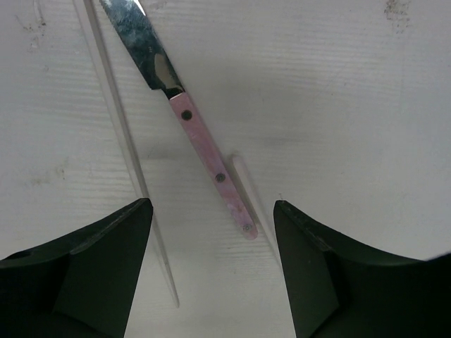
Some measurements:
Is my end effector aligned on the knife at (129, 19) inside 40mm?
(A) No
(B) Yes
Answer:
(A)
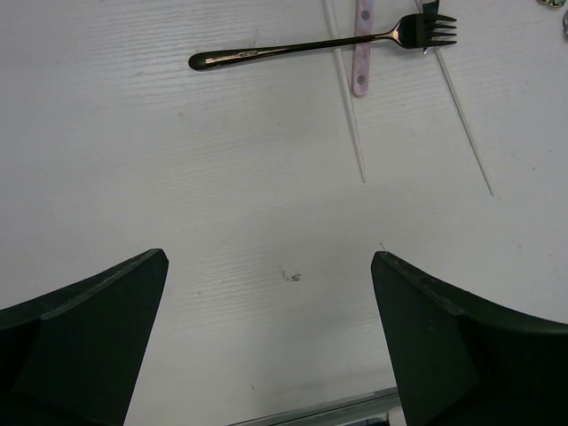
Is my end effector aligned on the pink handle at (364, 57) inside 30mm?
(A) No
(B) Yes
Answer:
(A)
